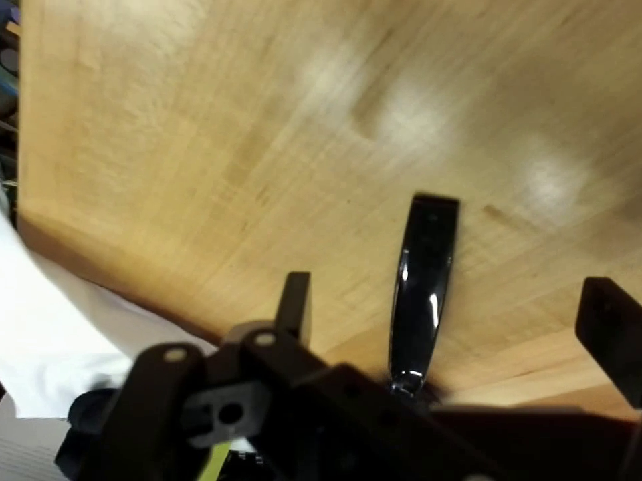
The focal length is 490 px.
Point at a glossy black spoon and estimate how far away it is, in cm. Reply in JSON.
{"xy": [424, 288], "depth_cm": 19.5}
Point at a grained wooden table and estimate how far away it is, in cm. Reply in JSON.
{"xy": [231, 113], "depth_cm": 16.3}
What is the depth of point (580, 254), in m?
0.175
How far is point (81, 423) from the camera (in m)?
0.423
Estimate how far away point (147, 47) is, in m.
0.149
